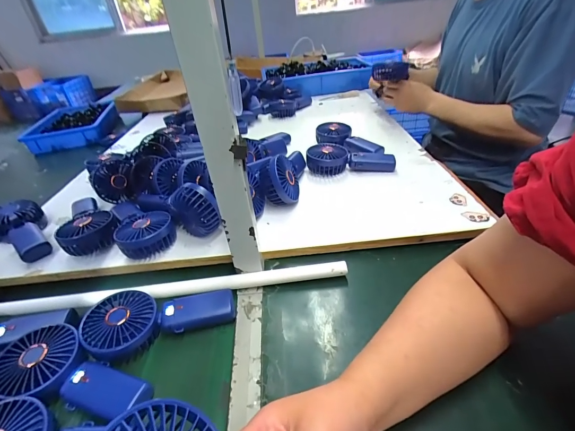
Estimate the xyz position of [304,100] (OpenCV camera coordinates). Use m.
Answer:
(0.055, -0.381, 1.021)

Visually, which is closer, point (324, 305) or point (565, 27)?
point (324, 305)

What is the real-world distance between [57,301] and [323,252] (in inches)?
15.17

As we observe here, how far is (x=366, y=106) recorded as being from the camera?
1.000m

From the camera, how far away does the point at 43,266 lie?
48.2 cm

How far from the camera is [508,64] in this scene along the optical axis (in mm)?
654

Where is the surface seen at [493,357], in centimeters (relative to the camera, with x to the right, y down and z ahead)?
(20.4, 14.1, 30.6)

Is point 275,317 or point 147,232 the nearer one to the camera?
point 275,317

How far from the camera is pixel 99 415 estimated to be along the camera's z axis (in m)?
0.312

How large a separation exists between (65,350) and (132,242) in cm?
15.2

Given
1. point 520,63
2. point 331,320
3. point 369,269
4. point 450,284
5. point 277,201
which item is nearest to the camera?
point 450,284

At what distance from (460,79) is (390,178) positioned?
387 mm

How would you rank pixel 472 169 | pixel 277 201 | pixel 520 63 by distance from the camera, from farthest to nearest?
pixel 472 169
pixel 520 63
pixel 277 201

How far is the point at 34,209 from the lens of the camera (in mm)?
582

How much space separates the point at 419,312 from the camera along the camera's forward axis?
30.4 cm

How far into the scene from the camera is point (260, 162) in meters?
0.612

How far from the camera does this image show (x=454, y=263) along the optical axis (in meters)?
0.346

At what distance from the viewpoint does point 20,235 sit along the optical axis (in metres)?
0.517

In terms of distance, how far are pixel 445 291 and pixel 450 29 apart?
847 millimetres

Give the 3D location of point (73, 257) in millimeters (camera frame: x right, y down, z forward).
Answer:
(-337, 66, 486)

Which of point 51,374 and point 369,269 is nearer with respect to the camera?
point 51,374

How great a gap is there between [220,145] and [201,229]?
204mm

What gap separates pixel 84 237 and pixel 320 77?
88.5cm
